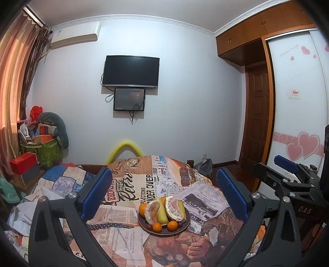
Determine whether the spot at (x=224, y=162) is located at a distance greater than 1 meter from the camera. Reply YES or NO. YES
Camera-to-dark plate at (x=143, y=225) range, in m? 0.34
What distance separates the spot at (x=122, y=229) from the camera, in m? 0.31
